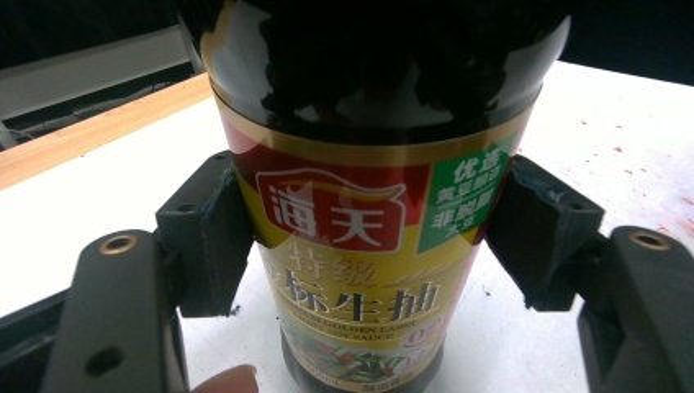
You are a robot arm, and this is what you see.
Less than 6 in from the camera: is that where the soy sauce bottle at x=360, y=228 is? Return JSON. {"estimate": true}
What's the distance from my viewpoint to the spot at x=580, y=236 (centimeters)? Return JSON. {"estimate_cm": 7.7}
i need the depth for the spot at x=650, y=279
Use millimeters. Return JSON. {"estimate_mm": 62}
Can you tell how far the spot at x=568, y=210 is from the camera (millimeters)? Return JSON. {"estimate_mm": 76}
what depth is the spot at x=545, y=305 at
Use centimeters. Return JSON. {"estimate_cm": 8.5}
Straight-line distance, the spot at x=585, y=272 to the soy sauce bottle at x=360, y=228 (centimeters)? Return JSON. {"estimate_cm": 5.0}
